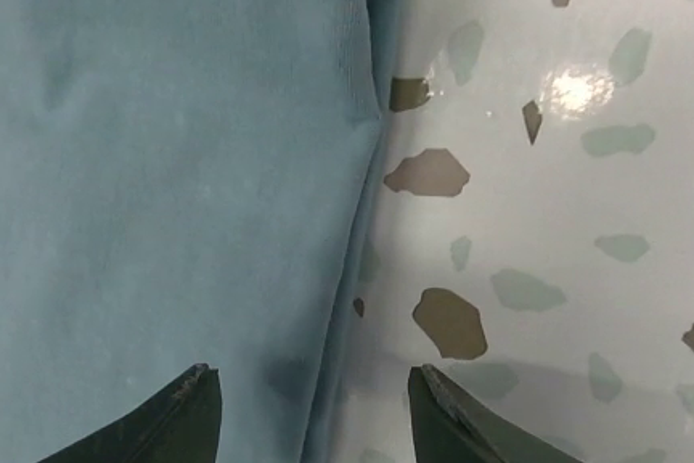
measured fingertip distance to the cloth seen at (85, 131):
4 inches
